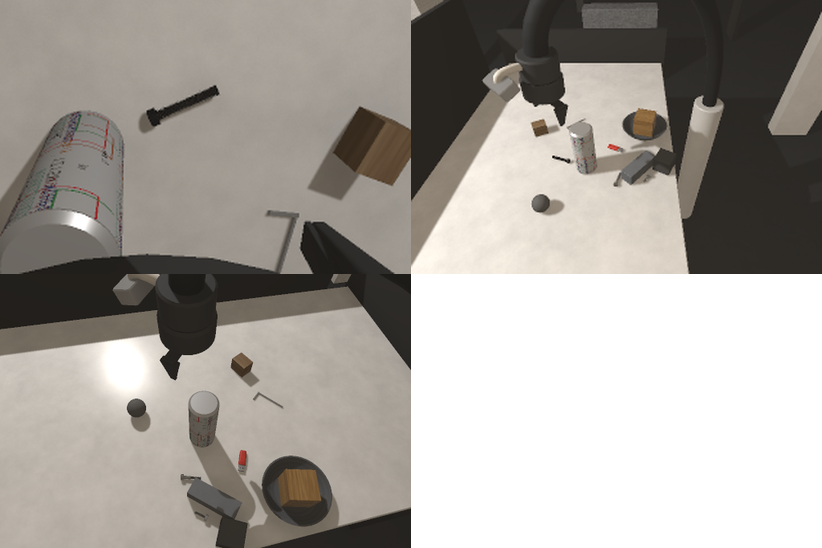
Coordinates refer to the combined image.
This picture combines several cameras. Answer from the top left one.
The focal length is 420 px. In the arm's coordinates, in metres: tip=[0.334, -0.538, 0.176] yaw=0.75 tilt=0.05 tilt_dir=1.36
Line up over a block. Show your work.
Block: at (376, 146)
Spot straight below the gripper: (134, 76)
Offset right in the picture ≈ 0.158 m
Offset up in the picture ≈ -0.040 m
Picture right, in the arm's axes = (cos(yaw), sin(yaw)) = (cos(0.75), sin(0.75)) = (0.732, 0.682)
Picture up, in the arm's axes = (-sin(yaw), cos(yaw)) = (-0.682, 0.732)
Move = offset right × picture right + offset up × picture up = 0.158 × (0.732, 0.682) + (-0.040) × (-0.682, 0.732) = (0.143, 0.078) m
New position = tip + move = (0.334, -0.538) + (0.143, 0.078) = (0.477, -0.460) m
Length of the move = √(0.143² + 0.078²) = 0.163 m
Lined up already (within 0.02 m)? 0.163 ≥ 0.02, so no
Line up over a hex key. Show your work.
Hex key: at (288, 236)
Spot straight below the gripper: (134, 76)
Offset right in the picture ≈ 0.119 m
Offset up in the picture ≈ -0.132 m
Picture right, in the arm's axes = (cos(yaw), sin(yaw)) = (cos(0.75), sin(0.75)) = (0.732, 0.682)
Picture up, in the arm's axes = (-sin(yaw), cos(yaw)) = (-0.682, 0.732)
Move = offset right × picture right + offset up × picture up = 0.119 × (0.732, 0.682) + (-0.132) × (-0.682, 0.732) = (0.177, -0.015) m
New position = tip + move = (0.334, -0.538) + (0.177, -0.015) = (0.511, -0.553) m
Length of the move = √(0.177² + (-0.015)²) = 0.178 m
Lined up already (within 0.02 m)? 0.178 ≥ 0.02, so no
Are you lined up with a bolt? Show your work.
Bolt: at (188, 102)
Spot straight below the gripper: (134, 76)
Offset right in the picture ≈ 0.035 m
Offset up in the picture ≈ -0.016 m
Picture right, in the arm's axes = (cos(yaw), sin(yaw)) = (cos(0.75), sin(0.75)) = (0.732, 0.682)
Picture up, in the arm's axes = (-sin(yaw), cos(yaw)) = (-0.682, 0.732)
Move = offset right × picture right + offset up × picture up = 0.035 × (0.732, 0.682) + (-0.016) × (-0.682, 0.732) = (0.037, 0.012) m
New position = tip + move = (0.334, -0.538) + (0.037, 0.012) = (0.371, -0.526) m
Length of the move = √(0.037² + 0.012²) = 0.039 m
Lined up (within 0.02 m)? 0.039 ≥ 0.02, so no
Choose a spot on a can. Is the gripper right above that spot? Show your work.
Can: at (67, 199)
Spot straight below the gripper: (134, 76)
Offset right in the picture ≈ -0.031 m
Offset up in the picture ≈ -0.023 m
Picture right, in the arm's axes = (cos(yaw), sin(yaw)) = (cos(0.75), sin(0.75)) = (0.732, 0.682)
Picture up, in the arm's axes = (-sin(yaw), cos(yaw)) = (-0.682, 0.732)
Move = offset right × picture right + offset up × picture up = -0.031 × (0.732, 0.682) + (-0.023) × (-0.682, 0.732) = (-0.007, -0.038) m
New position = tip + move = (0.334, -0.538) + (-0.007, -0.038) = (0.327, -0.576) m
Length of the move = √((-0.007)² + (-0.038)²) = 0.039 m
Lined up (within 0.02 m)? 0.039 ≥ 0.02, so no
